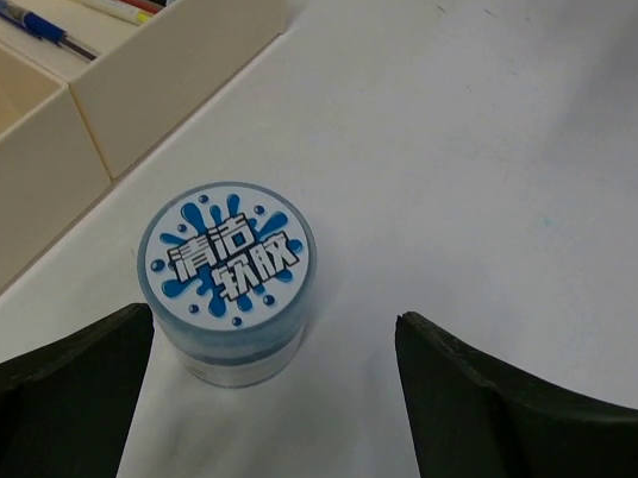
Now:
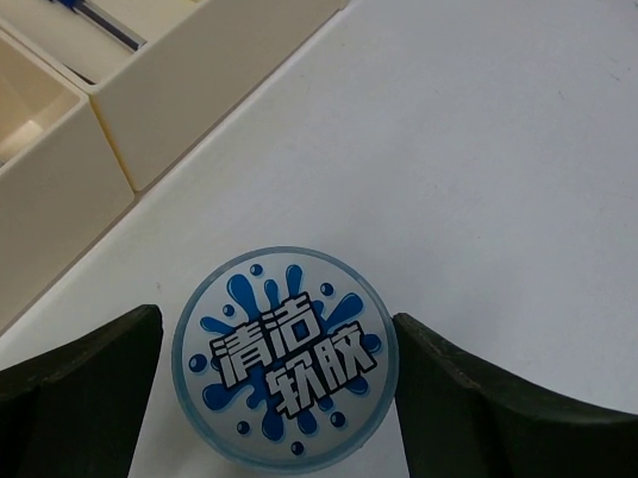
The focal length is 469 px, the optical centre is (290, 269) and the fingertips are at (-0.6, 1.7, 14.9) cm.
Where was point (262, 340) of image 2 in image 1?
[208, 248]
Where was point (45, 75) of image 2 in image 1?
[32, 72]
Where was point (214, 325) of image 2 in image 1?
[171, 238]
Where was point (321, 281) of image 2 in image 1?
[255, 204]
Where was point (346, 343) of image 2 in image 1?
[275, 246]
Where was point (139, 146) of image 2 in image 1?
[112, 135]
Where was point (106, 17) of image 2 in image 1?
[86, 47]
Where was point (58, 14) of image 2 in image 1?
[47, 49]
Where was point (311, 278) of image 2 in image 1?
[246, 203]
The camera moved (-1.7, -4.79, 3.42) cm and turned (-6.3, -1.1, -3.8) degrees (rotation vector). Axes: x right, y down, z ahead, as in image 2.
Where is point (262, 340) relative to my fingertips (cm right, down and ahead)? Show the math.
Same point in image 1: (208, 248)
Lens distortion: small
With the camera's turn undone = (208, 248) rotated by (6.3, 1.1, 3.8) degrees = (220, 191)
Parallax in y = 191 − 340 = -149 px
Pixels from centre = 191 − 269 = -78 px
Depth = (focal length × move down − pixels from centre × move ahead) ÷ parallax = (469 × (-4.79) − (-78) × 3.42) ÷ (-149) = (-2246.51 − (-266.76)) ÷ (-149) = -1979.75 ÷ (-149) = 13.3 cm
Right of the camera = (x − centre x) × depth ÷ focal length = (262 − 290) × 13.3 ÷ 469 = -0.8 cm
Down from the camera = (y − centre y) × depth ÷ focal length = (340 − 269) × 13.3 ÷ 469 = 2.0 cm
From the fingertips = (right, down, depth) − fingertips = (-0.8, 2.0, 13.3) − (-0.6, 1.7, 14.9) = (-0.2, 0.3, -1.6) cm
Between the fingers? maybe
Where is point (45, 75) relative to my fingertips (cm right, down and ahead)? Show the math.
Same point in image 1: (32, 72)
Lens distortion: small
With the camera's turn undone = (32, 72) rotated by (6.3, 1.1, 3.8) degrees = (45, -7)
Parallax in y = -7 − 75 = -82 px
Pixels from centre = -7 − 269 = -276 px
Depth = (focal length × move down − pixels from centre × move ahead) ÷ parallax = (469 × (-4.79) − (-276) × 3.42) ÷ (-82) = (-2246.51 − (-943.92)) ÷ (-82) = -1302.59 ÷ (-82) = 15.9 cm
Right of the camera ≈ -8.4 cm
Down from the camera ≈ -6.7 cm
From the fingertips = (right, down, depth) − fingertips = (-8.4, -6.7, 15.9) − (-0.6, 1.7, 14.9) = (-7.8, -8.4, 1.0) cm
Between the fingers? no
